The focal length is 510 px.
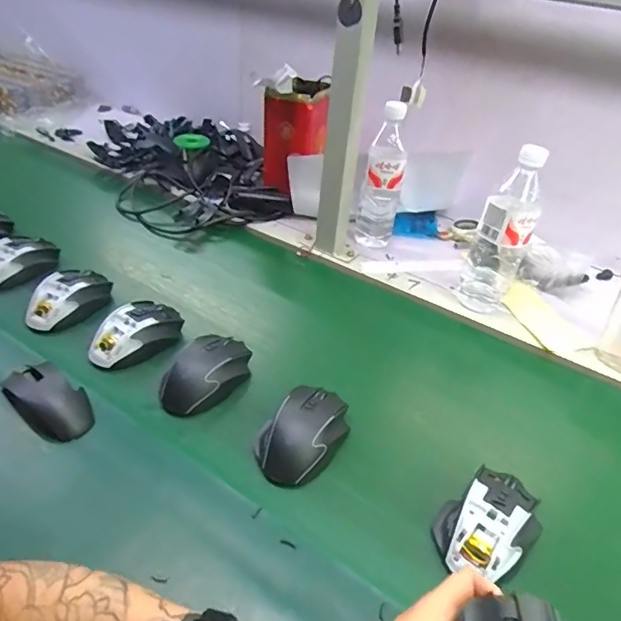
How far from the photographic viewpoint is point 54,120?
3.826 ft

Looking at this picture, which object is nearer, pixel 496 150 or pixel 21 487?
pixel 21 487

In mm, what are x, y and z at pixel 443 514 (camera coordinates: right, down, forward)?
(120, 184, 456)

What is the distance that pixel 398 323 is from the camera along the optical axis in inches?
34.83

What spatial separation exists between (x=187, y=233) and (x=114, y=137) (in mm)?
383

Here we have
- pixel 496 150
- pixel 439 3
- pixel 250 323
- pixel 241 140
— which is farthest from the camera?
pixel 241 140

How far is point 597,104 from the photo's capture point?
0.781 m

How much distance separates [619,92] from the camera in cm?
76.7

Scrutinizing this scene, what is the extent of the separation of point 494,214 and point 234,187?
1.367ft

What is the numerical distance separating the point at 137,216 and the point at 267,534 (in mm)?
603

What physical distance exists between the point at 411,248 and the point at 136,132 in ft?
2.170

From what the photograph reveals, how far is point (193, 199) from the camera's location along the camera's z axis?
844 mm

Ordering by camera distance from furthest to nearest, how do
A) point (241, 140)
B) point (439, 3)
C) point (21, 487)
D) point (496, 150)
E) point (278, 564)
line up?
point (241, 140), point (496, 150), point (439, 3), point (21, 487), point (278, 564)

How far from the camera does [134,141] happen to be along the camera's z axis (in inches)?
42.28

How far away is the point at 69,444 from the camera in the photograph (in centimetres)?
48.7

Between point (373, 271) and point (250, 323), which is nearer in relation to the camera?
point (250, 323)

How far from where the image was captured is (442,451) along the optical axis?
0.907 meters

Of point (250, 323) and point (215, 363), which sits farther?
point (250, 323)

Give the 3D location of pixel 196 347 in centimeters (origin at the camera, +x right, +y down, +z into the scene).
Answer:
(-12.6, 4.1, 56.0)

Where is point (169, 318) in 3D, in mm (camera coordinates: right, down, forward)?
(-172, 10, 617)

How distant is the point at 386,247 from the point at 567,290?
0.934 ft

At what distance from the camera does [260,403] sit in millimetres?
563

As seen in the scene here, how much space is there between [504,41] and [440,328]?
457mm
